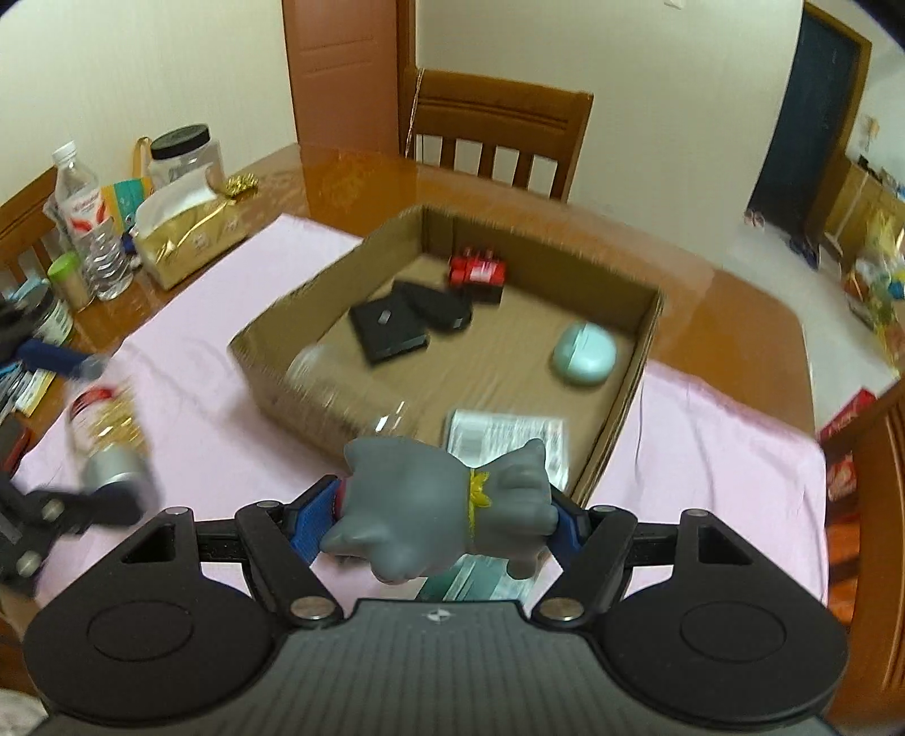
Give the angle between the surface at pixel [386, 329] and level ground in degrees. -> 4
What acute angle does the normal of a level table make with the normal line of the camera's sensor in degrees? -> 40
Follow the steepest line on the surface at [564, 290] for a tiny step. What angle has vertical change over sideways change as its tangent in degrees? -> 86
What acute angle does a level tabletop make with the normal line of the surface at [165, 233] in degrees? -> 64
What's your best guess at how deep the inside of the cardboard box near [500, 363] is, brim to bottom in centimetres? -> 5.9
